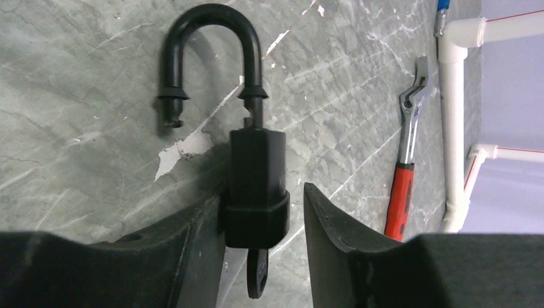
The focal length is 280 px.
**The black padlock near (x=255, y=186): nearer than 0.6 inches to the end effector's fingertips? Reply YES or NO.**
NO

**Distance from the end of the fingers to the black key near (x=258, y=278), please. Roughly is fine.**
Approximately 4 centimeters.

